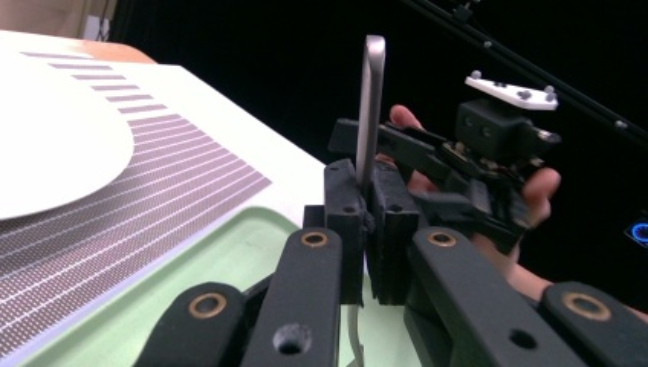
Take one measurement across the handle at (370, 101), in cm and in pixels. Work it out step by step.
Physical size ~ 4.3 cm
Edges: (363, 196), (375, 36)
Size in the image = sqrt((375 - 363)**2 + (196 - 36)**2) = 160 px
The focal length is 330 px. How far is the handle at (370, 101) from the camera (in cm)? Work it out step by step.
Depth = focal length * physical size / size in the image = 330 * 4.3 / 160 = 8.9 cm
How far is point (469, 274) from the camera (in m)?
0.061
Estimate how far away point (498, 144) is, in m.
0.220
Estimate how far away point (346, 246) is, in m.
0.082
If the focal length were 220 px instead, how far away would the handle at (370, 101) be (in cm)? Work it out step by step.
Depth = focal length * physical size / size in the image = 220 * 4.3 / 160 = 5.9 cm
